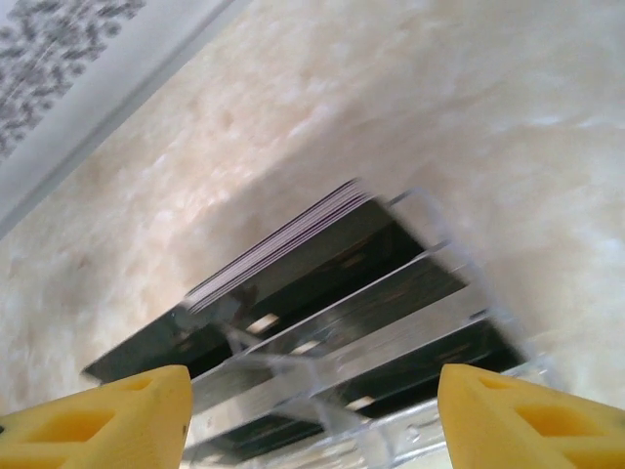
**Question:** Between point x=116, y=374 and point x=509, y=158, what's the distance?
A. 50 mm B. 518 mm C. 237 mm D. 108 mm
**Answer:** C

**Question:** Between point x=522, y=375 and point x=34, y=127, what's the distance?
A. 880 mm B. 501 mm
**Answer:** B

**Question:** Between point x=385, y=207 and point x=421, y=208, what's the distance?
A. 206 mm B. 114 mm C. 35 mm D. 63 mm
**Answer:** B

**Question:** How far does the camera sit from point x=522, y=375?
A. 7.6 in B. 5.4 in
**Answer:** A

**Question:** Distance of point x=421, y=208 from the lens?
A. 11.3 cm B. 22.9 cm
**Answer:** B

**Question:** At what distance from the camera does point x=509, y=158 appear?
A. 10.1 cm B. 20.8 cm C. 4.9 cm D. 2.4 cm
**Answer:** B

